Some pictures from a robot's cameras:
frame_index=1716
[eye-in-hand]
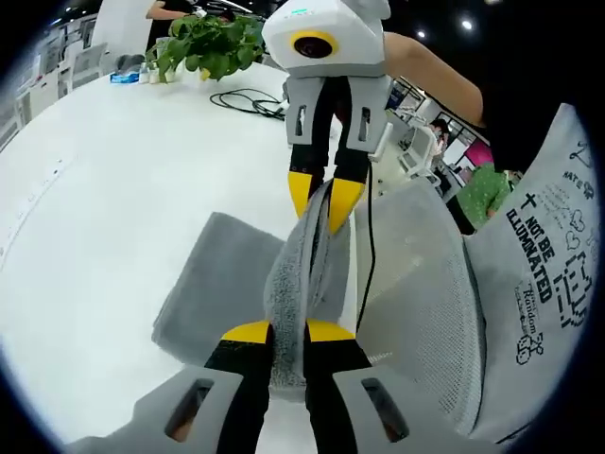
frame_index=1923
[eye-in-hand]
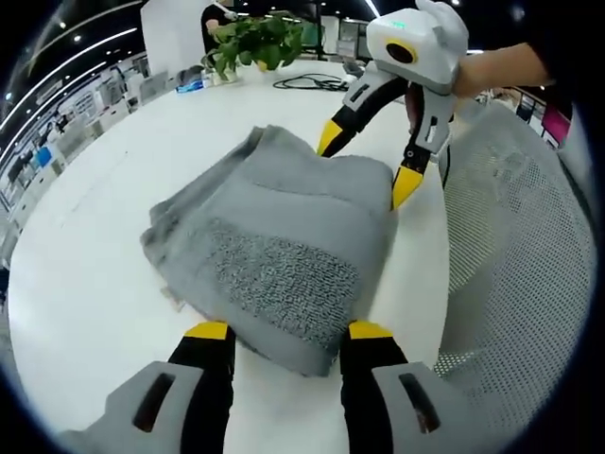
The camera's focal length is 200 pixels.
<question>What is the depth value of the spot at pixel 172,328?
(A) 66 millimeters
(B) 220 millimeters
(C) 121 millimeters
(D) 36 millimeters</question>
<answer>C</answer>
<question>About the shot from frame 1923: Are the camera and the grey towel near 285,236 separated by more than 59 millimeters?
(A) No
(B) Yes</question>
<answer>B</answer>
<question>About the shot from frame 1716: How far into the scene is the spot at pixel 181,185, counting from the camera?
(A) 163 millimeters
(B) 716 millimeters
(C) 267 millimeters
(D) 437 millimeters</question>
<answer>C</answer>
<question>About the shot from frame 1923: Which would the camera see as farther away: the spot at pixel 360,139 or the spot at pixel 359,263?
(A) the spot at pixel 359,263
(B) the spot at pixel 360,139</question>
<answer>B</answer>
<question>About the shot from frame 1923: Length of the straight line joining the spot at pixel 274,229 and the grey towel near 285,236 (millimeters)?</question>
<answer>10 millimeters</answer>
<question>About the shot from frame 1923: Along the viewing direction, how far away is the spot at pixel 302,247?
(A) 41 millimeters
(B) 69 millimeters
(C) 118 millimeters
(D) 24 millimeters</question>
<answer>C</answer>
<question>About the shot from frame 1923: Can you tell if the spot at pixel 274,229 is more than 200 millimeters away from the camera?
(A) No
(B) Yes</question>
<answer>A</answer>
